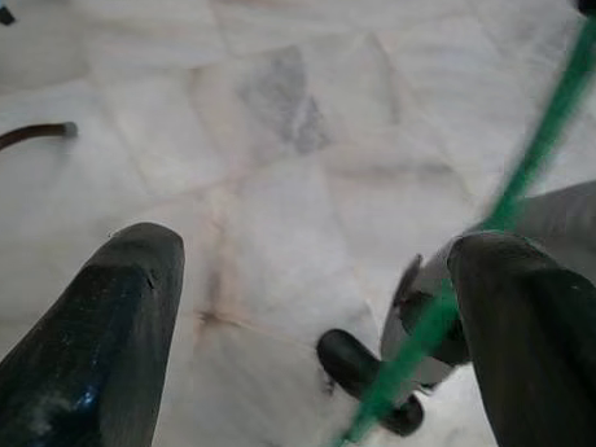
**Question:** Of point (84,58) and point (36,257), which lies nearer to the camera?
**Answer:** point (36,257)

**Question:** How far is point (264,119) from me, looking through this camera in m? A rough figure will do.
**Answer:** 0.98 m

**Question:** What's the length of the vector from point (224,100) to point (261,163) in m? A rough figure will do.
**Answer:** 0.15 m

**Question:** Of the two, point (283,329) and point (224,100), which is closest to the camera?
**Answer:** point (283,329)

**Question:** What is the depth value of point (261,163) in m? A rough figure will do.
**Answer:** 0.94 m

**Question:** What is the depth value of point (298,210) in m? A rough figure will do.
**Answer:** 0.91 m

